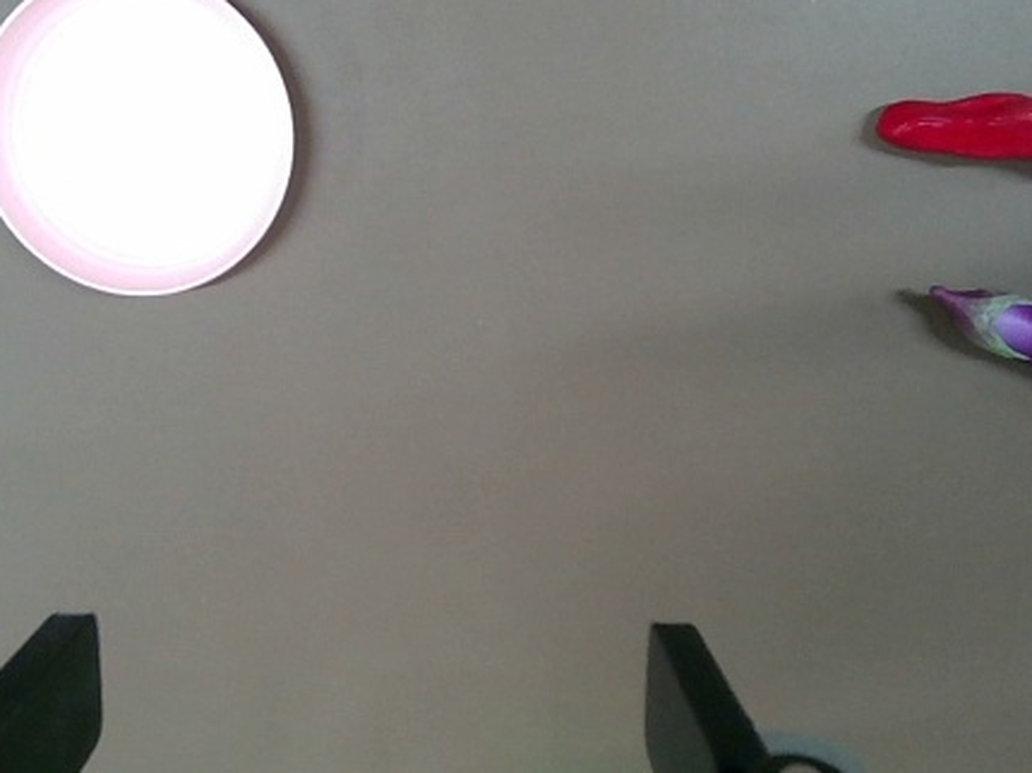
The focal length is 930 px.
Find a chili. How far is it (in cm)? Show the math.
Position in the image: (997, 130)
Edges: (1008, 164), (1023, 93)
Size in pixels = sqrt((1023 - 1008)**2 + (164 - 93)**2) = 73 px
Physical size ~ 4.1 cm
Depth = focal length * physical size / size in pixels = 930 * 4.1 / 73 = 52.2 cm
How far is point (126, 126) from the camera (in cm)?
57.8
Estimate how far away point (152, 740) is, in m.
0.683
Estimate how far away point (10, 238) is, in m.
0.604
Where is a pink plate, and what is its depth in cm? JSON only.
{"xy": [135, 130], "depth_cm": 57.9}
